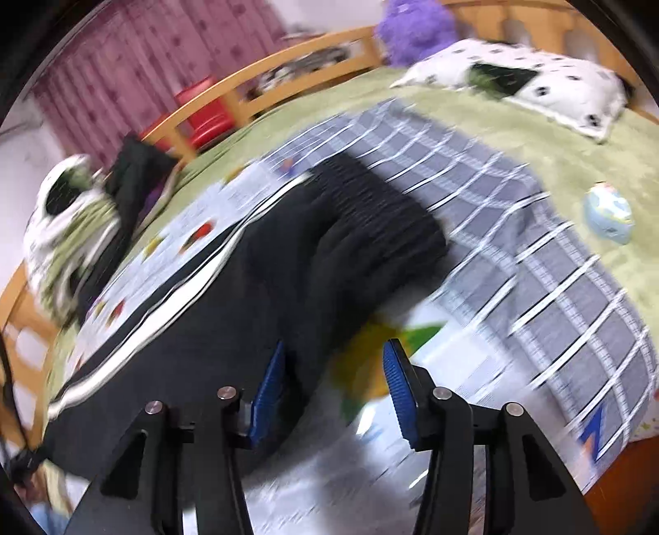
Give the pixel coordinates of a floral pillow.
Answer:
(535,82)

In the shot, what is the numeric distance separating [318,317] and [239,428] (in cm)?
7.8

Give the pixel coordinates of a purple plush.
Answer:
(416, 29)

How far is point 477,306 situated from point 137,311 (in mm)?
422

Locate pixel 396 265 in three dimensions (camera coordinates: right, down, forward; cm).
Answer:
(3.6, -0.8, 14.3)

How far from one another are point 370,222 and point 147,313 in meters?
0.325

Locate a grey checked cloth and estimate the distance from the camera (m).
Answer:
[514,246], 0.138 m

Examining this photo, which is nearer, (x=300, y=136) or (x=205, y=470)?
(x=205, y=470)

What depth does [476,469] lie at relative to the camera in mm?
86

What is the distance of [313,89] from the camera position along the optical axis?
84.8 cm

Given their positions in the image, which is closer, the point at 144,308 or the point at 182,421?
the point at 182,421

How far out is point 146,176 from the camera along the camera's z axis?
589 millimetres

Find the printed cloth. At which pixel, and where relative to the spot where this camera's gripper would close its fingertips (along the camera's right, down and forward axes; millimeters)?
(173,230), offset (-337, -140, 318)

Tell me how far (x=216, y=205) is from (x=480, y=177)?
0.422 metres

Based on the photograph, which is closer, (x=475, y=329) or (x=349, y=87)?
(x=475, y=329)

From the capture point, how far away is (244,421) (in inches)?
2.57

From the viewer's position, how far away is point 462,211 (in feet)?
0.637

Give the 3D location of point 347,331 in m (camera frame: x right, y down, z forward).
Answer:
(0.008, 0.029, 0.144)

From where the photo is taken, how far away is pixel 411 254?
0.145 meters

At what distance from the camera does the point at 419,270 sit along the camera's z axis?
0.149 m

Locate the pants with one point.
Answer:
(268, 268)

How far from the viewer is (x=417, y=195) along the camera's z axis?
0.234 metres
